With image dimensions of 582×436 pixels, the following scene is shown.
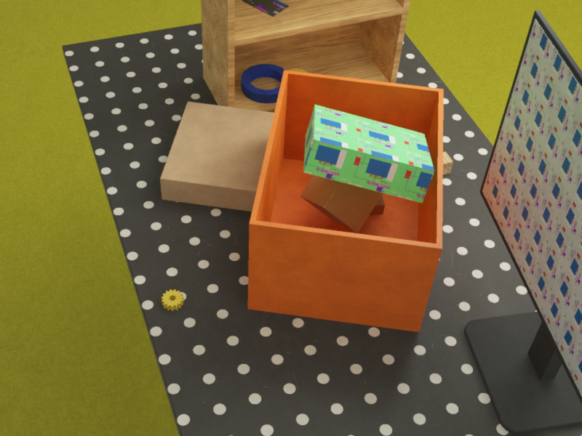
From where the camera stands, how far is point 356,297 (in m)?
1.39

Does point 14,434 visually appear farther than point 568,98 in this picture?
Yes

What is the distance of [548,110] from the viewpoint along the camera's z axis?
1.23 metres

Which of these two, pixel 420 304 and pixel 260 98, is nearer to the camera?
pixel 420 304

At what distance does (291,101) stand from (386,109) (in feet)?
0.60

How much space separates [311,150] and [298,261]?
180 mm

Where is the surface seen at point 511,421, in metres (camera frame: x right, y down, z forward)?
(0.349, 0.322, 1.317)

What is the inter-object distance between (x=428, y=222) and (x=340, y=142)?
21.8 cm

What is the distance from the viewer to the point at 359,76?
1.90m

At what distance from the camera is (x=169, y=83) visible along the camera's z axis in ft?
6.14

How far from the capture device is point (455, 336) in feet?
4.71

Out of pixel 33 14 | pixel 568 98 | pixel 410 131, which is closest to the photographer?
pixel 568 98

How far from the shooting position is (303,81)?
1568 mm

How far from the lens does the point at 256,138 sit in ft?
5.50

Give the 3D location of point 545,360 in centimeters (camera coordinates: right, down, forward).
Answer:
(41.0, 23.0, 134.3)

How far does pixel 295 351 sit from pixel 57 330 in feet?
3.81

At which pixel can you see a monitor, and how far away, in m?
[537, 242], 1.303 m

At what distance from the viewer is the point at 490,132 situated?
3.03m
